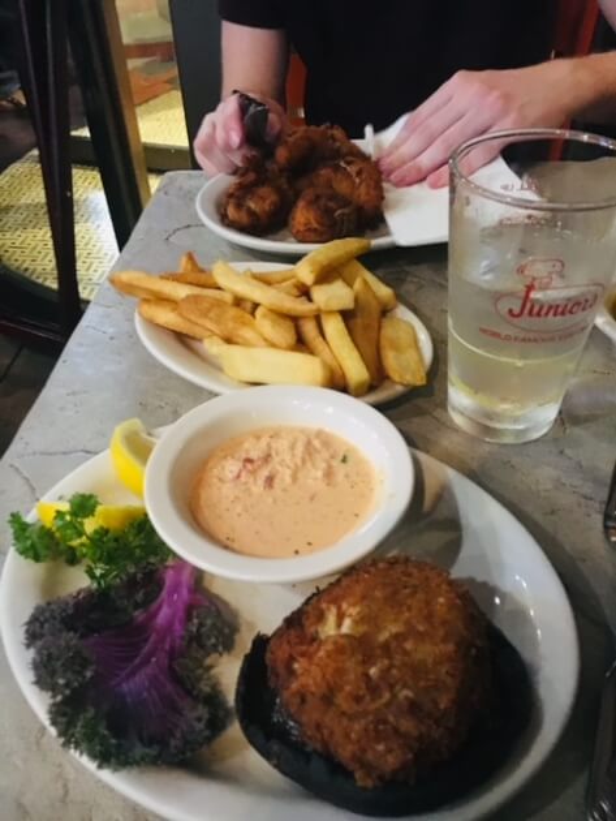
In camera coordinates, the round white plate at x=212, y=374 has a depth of 0.704 m.
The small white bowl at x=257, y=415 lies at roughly 0.642 m from the camera.
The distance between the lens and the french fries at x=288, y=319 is 0.710 m.
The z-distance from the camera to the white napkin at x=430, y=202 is 0.844 m.
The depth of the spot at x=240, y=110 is 0.891 m.
